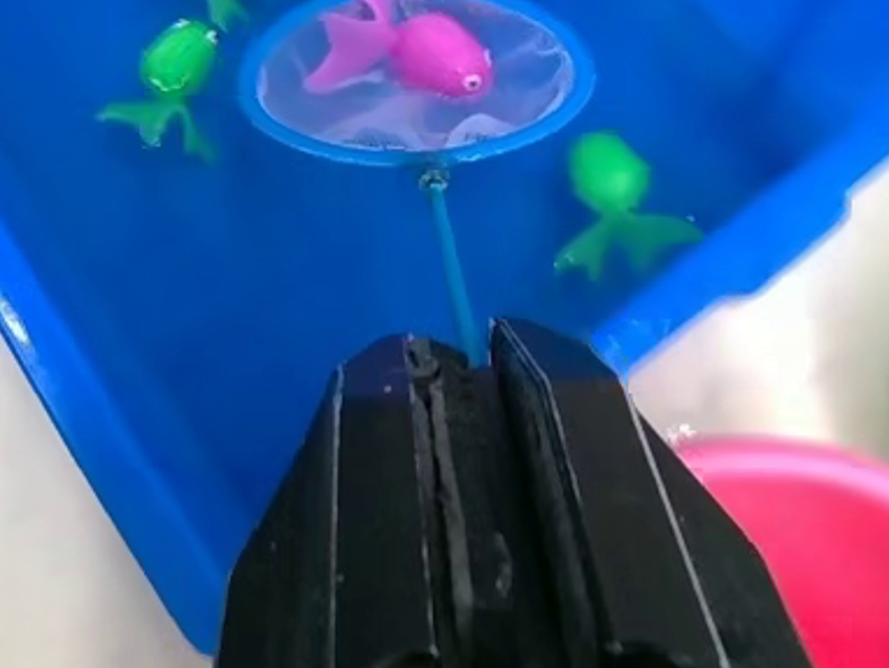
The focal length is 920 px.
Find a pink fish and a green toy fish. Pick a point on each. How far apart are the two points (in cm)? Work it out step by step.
Pink fish: pixel (429, 50), depth ~ 20.4 cm
Green toy fish: pixel (608, 175), depth ~ 21.3 cm
Gap in the image plane ~ 5.0 cm
Depth gap = 21.3 - 20.4 = 0.9 cm
Total distance = sqrt(gap in the image plane**2 + depth gap**2) = sqrt(5.0**2 + 0.9**2) = 5.1 cm
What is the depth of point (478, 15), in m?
0.213
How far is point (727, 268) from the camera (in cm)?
16.9
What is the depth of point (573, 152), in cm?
21.7
